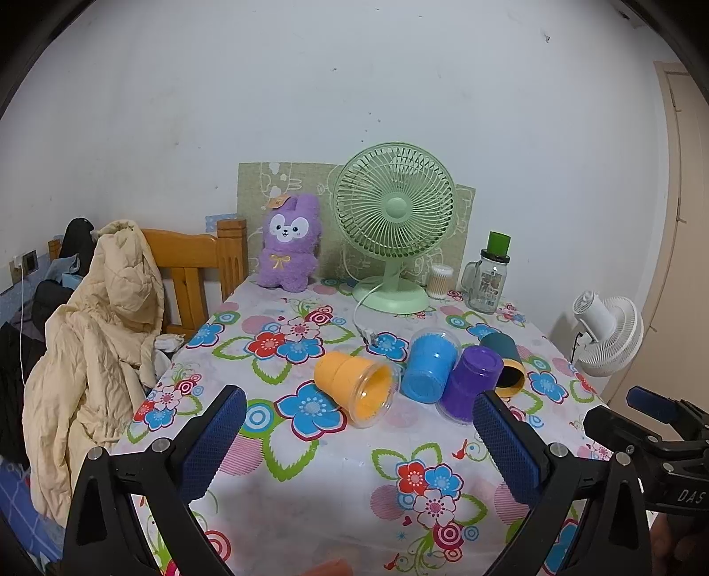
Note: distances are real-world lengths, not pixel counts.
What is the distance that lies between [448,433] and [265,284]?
1.602 ft

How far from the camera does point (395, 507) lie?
0.645 ft

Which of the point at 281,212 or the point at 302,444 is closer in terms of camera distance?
the point at 302,444

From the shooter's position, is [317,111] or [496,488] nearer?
[496,488]

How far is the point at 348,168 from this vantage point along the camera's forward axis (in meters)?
0.416

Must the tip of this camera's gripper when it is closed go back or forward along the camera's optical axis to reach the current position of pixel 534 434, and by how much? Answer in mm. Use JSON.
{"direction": "back", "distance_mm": 59}

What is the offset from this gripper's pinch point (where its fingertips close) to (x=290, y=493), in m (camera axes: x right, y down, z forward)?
(-0.060, 0.132, 0.070)

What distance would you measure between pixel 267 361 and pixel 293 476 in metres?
0.186

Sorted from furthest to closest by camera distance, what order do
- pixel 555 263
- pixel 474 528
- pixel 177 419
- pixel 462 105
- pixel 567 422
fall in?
pixel 555 263 > pixel 462 105 > pixel 567 422 > pixel 177 419 > pixel 474 528

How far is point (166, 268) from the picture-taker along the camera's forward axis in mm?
637

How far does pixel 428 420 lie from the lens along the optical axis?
29.9 cm

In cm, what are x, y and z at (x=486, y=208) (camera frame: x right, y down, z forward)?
(34.2, -26.5, 62.7)

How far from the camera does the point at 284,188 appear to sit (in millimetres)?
598

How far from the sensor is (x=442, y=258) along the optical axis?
26.98 inches

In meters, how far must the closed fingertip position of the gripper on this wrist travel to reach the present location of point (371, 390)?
0.200

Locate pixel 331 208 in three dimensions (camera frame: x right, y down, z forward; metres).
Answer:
(-0.061, -0.243, 0.625)

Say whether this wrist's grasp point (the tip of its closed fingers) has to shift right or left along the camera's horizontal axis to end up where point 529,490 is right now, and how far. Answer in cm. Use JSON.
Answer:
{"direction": "right", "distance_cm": 5.2}

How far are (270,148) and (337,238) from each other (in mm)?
286

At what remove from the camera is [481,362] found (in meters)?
0.279

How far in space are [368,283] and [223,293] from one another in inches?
14.88

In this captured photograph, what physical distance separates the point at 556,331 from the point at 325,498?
3.197 feet

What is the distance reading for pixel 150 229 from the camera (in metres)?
0.579

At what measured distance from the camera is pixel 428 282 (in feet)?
2.140

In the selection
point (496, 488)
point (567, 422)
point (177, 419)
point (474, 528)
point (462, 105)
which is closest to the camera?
point (474, 528)

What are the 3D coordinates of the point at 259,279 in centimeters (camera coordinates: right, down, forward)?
(-22.6, -6.8, 59.9)

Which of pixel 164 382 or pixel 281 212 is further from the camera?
pixel 281 212

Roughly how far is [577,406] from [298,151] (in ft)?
2.510
